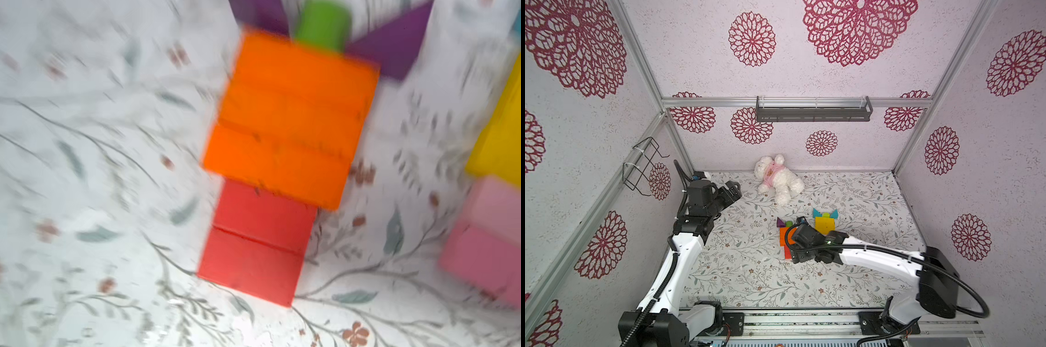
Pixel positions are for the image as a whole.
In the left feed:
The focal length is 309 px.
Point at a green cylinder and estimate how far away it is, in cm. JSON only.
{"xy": [324, 20], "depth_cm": 19.2}
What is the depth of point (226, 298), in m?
0.201
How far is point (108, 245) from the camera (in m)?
0.205
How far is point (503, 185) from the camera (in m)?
0.182
